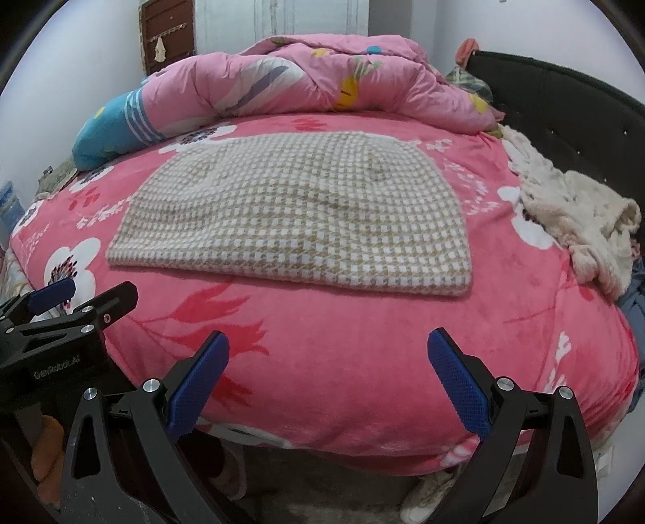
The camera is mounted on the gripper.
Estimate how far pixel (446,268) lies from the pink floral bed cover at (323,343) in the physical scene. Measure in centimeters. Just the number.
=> 14.7
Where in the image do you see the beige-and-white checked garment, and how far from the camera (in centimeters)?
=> (298,218), 26.9 centimeters
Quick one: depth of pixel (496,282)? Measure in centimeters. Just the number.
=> 25.0
